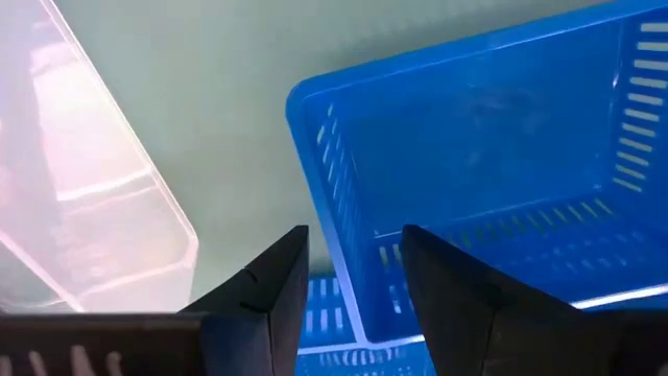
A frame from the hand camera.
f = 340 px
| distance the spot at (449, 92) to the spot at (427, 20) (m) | 0.03 |
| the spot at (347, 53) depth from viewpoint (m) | 0.14 |
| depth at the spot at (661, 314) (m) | 0.03 |
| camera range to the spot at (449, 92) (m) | 0.15 |
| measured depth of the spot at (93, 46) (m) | 0.13 |
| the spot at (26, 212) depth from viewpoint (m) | 0.16 |
